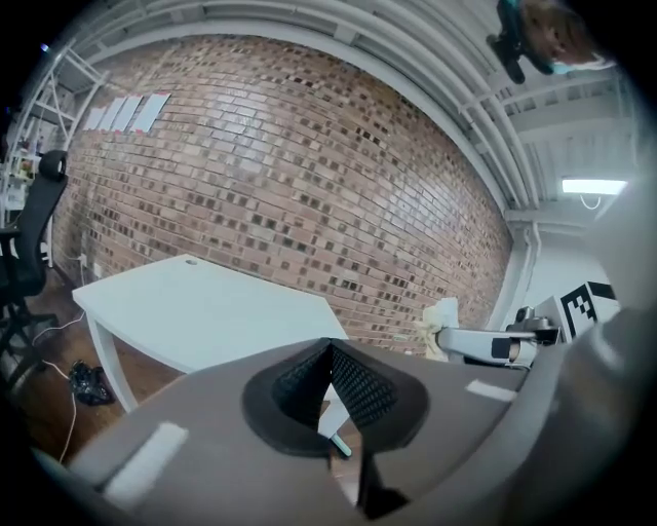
As far as I can tell, the table near <196, 309> is 0.342 m from the camera.
Looking through the camera, the tissue near <441, 322> is about 0.145 m away.
Weighing pixel <259, 230> against pixel <350, 263> for camera distance, the nearer is pixel <259, 230>.
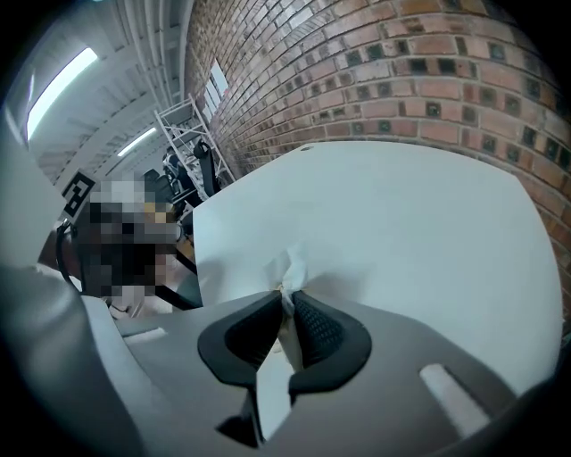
As far as I can tell, pixel <384, 267> is 0.109 m from the camera.
Looking through the camera, pixel <228, 320> is about 0.058 m away.
Weighing pixel <373, 288> against pixel <328, 221> for camera distance, the nearer is pixel <373, 288>.
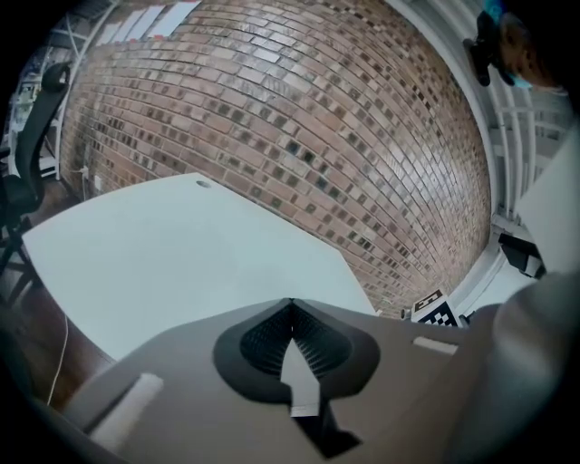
As far as I can tell, pixel <364, 190> is 0.599 m from the camera.
Looking through the camera, the bare tabletop near <180, 244> is about 0.207 m away.
Weighing pixel <412, 243> against pixel <287, 140> for camera distance, the nearer is pixel <287, 140>.
